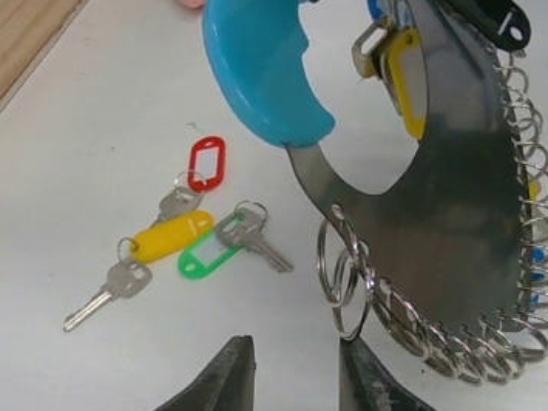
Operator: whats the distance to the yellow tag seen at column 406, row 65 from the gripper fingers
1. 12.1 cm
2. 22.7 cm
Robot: 1.
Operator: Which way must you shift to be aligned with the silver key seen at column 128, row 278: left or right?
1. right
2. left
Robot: 2.
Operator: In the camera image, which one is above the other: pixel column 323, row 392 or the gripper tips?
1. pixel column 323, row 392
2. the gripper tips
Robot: 2.
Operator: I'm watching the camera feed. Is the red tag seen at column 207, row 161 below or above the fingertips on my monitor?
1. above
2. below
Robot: 1.
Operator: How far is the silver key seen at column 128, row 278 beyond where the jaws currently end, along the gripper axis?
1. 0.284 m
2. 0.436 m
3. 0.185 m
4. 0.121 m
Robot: 4.
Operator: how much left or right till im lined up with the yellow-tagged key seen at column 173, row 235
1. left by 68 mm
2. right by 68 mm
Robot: 1.
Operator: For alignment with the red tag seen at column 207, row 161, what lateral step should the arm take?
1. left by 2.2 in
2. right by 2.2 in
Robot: 1.
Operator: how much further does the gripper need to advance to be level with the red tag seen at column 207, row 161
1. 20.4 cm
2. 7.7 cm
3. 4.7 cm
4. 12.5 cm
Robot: 1.
